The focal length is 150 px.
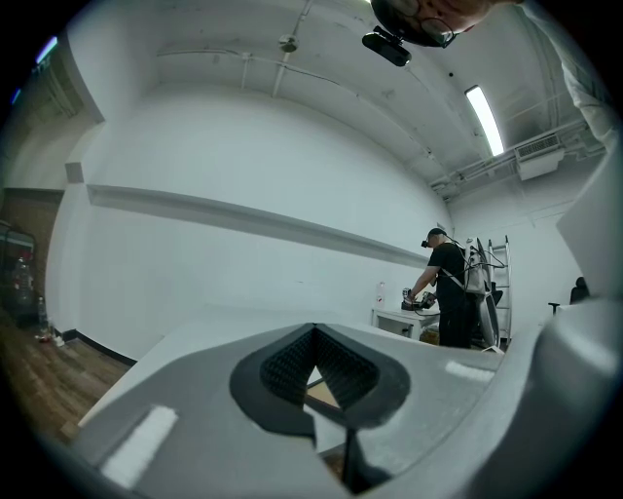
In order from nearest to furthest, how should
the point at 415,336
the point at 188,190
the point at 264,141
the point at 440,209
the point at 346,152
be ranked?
the point at 188,190
the point at 415,336
the point at 264,141
the point at 346,152
the point at 440,209

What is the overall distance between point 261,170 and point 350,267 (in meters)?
1.178

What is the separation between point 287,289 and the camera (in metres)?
1.134

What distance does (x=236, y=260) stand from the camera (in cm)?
101.3

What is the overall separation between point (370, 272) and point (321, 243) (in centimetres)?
63.8

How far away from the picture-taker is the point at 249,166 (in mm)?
1016

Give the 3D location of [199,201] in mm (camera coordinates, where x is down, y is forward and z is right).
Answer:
(-356, 893, -825)

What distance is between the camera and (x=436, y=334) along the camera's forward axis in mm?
1561

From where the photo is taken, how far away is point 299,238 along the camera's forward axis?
1.236 metres

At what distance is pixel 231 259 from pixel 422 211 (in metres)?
2.595

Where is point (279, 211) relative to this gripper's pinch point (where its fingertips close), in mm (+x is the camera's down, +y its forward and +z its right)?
(-344, 955, -246)

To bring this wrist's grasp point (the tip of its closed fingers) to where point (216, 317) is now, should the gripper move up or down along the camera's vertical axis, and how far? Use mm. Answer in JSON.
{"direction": "down", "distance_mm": 298}

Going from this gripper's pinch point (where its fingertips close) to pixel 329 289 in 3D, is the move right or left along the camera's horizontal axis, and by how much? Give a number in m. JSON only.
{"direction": "right", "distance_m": 0.151}

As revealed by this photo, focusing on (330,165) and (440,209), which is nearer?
(330,165)

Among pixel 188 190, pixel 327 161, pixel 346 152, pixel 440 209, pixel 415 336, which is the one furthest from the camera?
pixel 440 209

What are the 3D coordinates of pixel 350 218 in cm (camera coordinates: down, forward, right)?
(-28.7, 131.8, 36.3)

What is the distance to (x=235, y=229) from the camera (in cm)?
104.1

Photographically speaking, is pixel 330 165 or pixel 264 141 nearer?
pixel 264 141

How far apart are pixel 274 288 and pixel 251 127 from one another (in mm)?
1448

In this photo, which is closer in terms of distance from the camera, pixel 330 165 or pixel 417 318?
pixel 417 318

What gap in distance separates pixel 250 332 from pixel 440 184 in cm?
343.6

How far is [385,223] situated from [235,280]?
5.125 ft

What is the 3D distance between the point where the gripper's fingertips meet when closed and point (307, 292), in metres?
1.128

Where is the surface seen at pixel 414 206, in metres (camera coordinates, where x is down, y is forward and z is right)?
(-0.637, 1.844, 1.494)

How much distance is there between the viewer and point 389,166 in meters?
1.751

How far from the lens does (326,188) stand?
1.258 meters

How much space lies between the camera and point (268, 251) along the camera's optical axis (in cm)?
111.8
